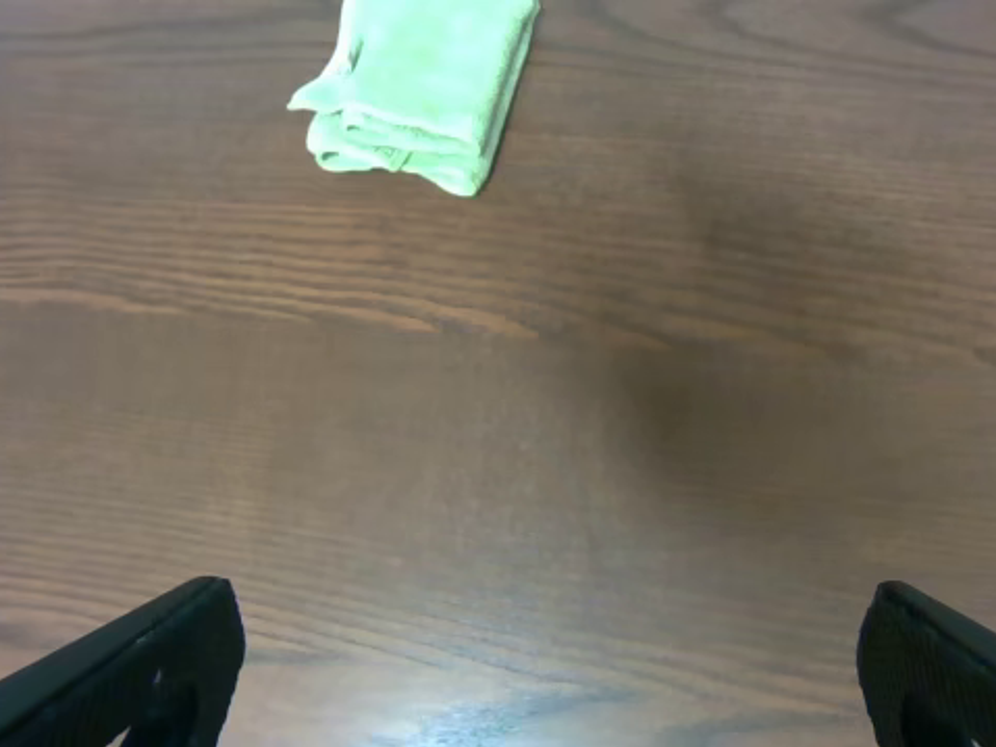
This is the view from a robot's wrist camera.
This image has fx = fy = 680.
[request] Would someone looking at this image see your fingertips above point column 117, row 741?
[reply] Yes
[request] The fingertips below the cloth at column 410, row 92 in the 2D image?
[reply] Yes
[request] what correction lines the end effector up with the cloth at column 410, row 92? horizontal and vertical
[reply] 8.1 centimeters left; 4.6 centimeters up
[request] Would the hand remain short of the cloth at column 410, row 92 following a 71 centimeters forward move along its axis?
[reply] No
